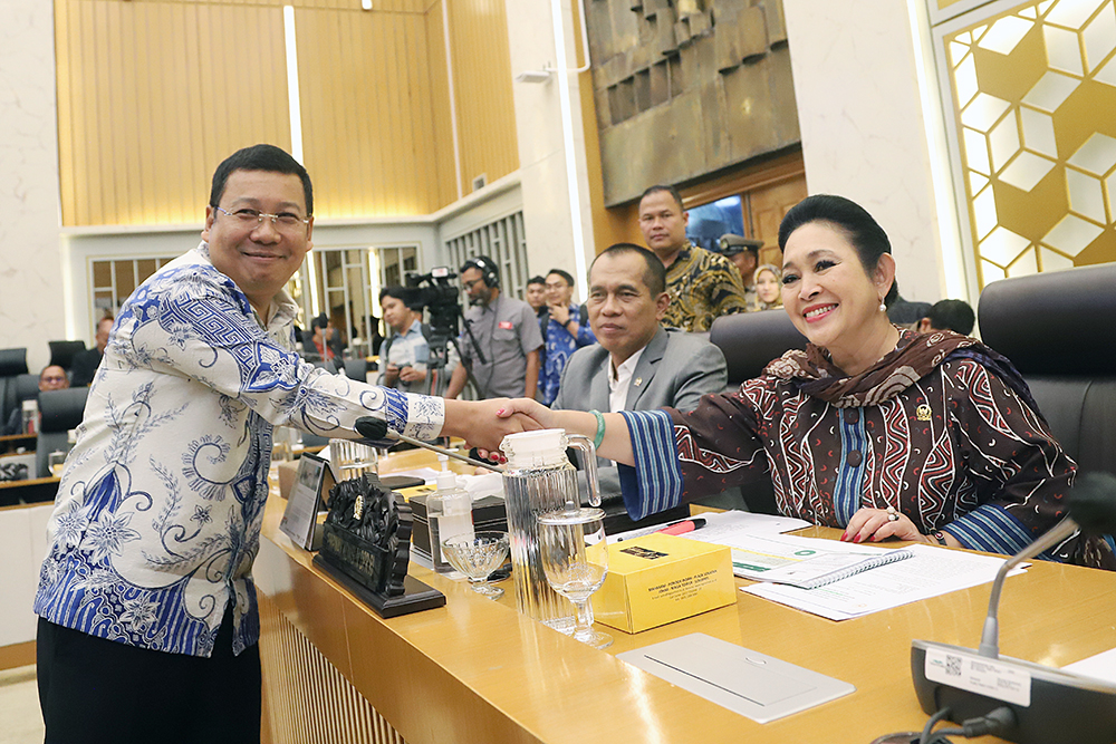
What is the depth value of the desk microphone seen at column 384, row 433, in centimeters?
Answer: 170.1 cm
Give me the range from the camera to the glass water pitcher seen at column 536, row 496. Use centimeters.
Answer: 152.0 cm
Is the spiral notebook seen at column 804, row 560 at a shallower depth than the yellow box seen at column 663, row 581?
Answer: No
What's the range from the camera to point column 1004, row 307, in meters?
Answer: 2.254 m
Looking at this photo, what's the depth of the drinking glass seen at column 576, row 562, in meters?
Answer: 1.438 m
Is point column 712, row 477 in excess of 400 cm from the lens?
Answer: No
